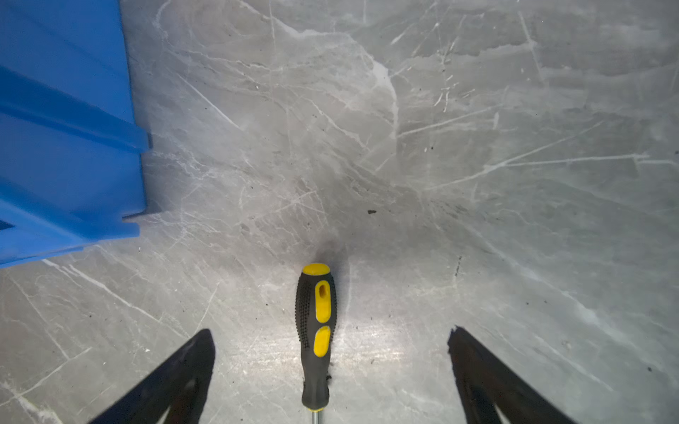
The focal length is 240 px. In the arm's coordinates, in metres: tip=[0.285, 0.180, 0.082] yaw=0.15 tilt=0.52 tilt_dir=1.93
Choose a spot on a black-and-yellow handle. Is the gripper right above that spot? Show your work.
Black-and-yellow handle: pixel (317, 298)
Going straight down, the gripper lands at: (342, 288)
Error right in the image ≈ -0.013 m
Error up in the image ≈ 0.001 m
Image right, in the arm's axes = (cos(yaw), sin(yaw)) = (cos(0.15), sin(0.15)) = (0.989, 0.149)
Image up, in the arm's axes = (-sin(yaw), cos(yaw)) = (-0.149, 0.989)
Move = error right * image right + error up * image up = -0.013 * (0.989, 0.149) + 0.001 * (-0.149, 0.989) = (-0.013, -0.001) m
New position = tip + move = (0.285, 0.180) + (-0.013, -0.001) = (0.272, 0.179) m
Distance to move = sqrt((-0.013)^2 + (-0.001)^2) = 0.013 m
Lined up (within 0.02 m)? 0.013 < 0.02, so yes
